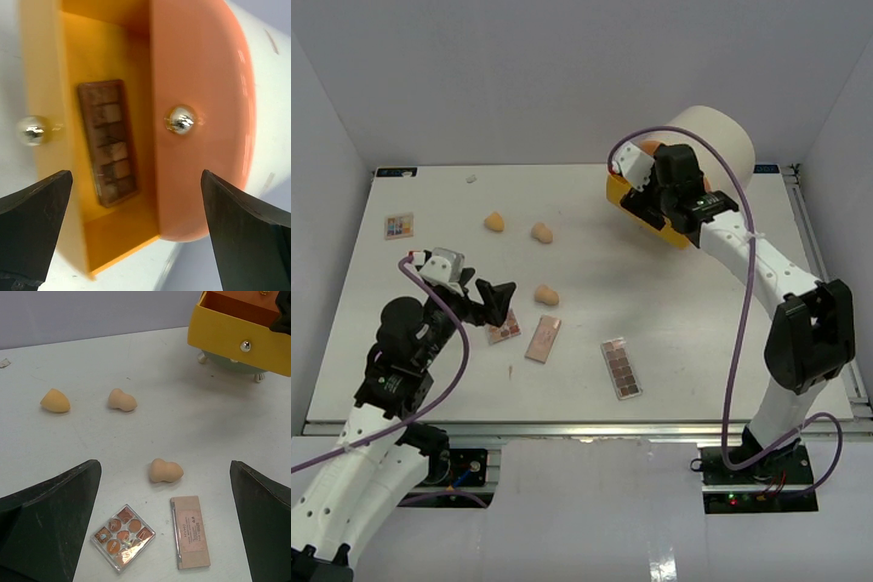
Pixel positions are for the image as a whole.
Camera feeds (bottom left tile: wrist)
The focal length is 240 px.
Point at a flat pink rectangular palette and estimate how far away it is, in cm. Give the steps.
Pixel: (190, 531)
Edge pixels: (186, 496), (194, 567)
Apparent size = √((194 - 186)² + (567 - 496)²) = 71 px
True size ≈ 10.4 cm
Distance from the camera = focal length · true size / apparent size = 240 · 10.4 / 71 = 35.2 cm
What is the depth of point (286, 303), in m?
0.293
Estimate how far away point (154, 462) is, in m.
0.394
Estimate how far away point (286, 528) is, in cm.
7.6
